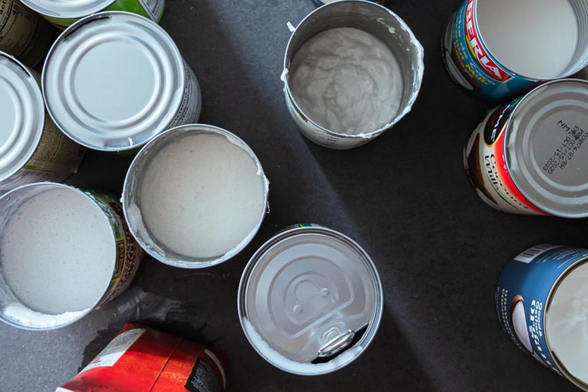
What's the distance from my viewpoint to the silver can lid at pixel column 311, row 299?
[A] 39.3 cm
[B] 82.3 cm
[A] 39.3 cm

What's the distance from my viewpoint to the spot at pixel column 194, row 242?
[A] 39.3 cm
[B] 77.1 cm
[A] 39.3 cm

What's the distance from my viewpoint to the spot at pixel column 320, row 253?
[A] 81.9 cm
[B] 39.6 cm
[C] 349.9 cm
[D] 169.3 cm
[B] 39.6 cm

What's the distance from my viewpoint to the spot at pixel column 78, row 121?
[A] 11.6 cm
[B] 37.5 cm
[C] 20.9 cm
[B] 37.5 cm

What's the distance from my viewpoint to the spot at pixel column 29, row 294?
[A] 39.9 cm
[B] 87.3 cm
[A] 39.9 cm

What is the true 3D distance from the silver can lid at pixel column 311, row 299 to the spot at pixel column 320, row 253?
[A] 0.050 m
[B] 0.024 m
[B] 0.024 m

